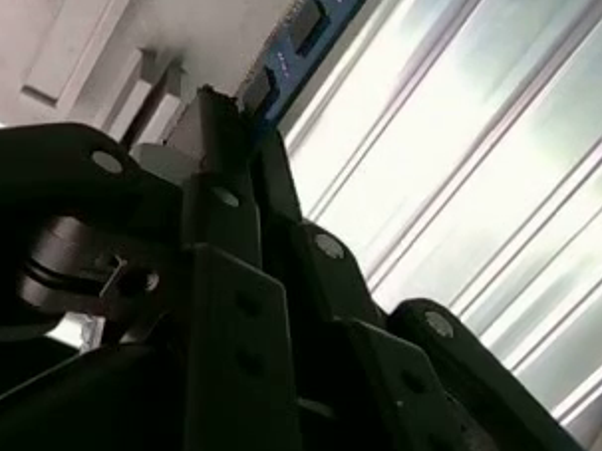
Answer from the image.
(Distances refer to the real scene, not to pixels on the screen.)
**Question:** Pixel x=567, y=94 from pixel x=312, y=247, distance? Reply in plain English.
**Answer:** From pixel x=567, y=94 to pixel x=312, y=247 it is 0.197 metres.

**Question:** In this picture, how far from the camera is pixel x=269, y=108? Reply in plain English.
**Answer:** The scene depth at pixel x=269, y=108 is 0.152 metres.

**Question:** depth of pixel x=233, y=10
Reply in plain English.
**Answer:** Looking through the camera, pixel x=233, y=10 is about 0.257 metres away.

